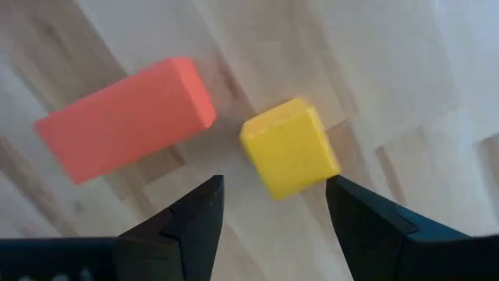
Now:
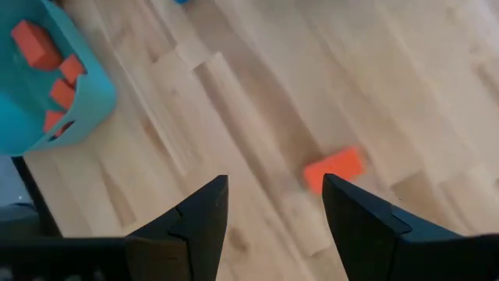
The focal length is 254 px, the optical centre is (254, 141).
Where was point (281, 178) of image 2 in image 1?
[34, 137]
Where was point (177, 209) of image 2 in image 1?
on the gripper
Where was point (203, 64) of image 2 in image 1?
out of view
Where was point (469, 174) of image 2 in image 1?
[435, 127]
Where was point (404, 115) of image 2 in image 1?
out of view
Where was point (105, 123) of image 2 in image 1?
out of view
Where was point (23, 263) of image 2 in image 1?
on the gripper
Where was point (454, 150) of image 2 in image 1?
[417, 73]
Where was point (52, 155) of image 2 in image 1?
out of view
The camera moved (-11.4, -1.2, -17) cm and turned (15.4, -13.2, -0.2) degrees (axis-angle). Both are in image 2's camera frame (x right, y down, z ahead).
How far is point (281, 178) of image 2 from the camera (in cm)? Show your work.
In image 1: (34, 137)
Lens distortion: small
Corrected for the turn = (34, 137) rotated by (-15.4, 13.2, 0.2) degrees = (116, 202)
Shift in x = 116 − 281 = -165 px
Pixels from centre = 116 − 254 = -138 px
Depth = (focal length × move right − pixels from centre × move ahead) / shift = (254 × (-11.4) − (-138) × (-17)) / (-165) = (-2895.6 − 2346) / (-165) = -5241.6 / (-165) = 31.8 cm
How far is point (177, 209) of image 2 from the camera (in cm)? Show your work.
In image 1: it moves with the camera, so can't triangulate
Depth ≈ 7.4 cm
